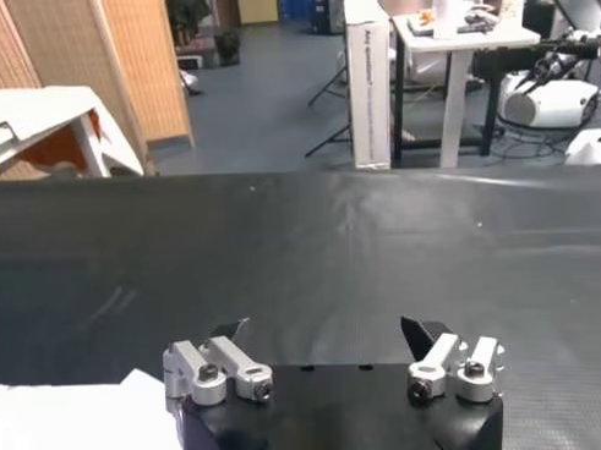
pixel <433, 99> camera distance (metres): 3.1
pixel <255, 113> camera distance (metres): 3.3
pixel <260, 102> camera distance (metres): 3.5
